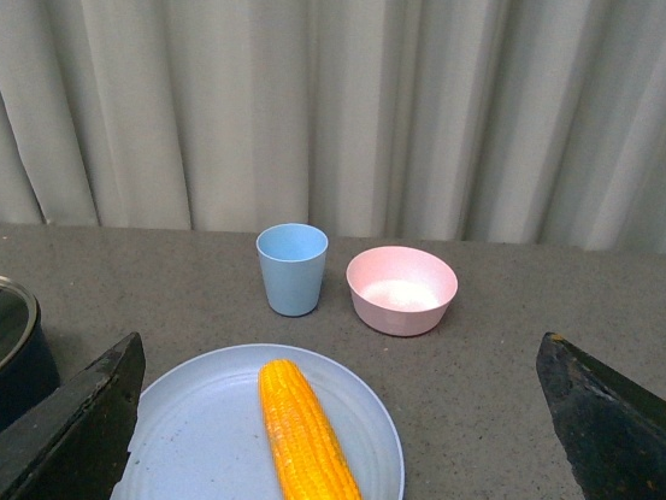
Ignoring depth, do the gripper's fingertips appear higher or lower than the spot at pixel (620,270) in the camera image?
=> Lower
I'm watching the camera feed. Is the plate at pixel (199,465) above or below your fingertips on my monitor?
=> Below
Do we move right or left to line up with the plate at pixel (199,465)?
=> Left
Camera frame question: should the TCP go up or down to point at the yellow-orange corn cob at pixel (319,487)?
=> Down
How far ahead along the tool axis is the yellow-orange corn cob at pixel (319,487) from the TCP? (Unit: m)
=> 0.112 m
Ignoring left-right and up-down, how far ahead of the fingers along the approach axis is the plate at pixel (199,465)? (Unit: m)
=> 0.161 m
